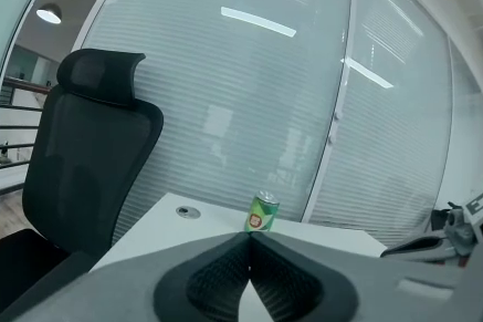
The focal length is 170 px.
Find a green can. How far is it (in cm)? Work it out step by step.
Pixel: (261, 211)
Opposite edges: (249, 209), (274, 217)
Span in the image = √((274 − 249)² + (217 − 209)²) = 26 px
True span ≈ 6.3 cm
Distance from the camera = focal length × true span / span in the image = 170 × 6.3 / 26 = 41.2 cm
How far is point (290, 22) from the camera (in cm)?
55.0
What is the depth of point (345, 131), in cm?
62.2
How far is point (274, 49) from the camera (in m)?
0.556
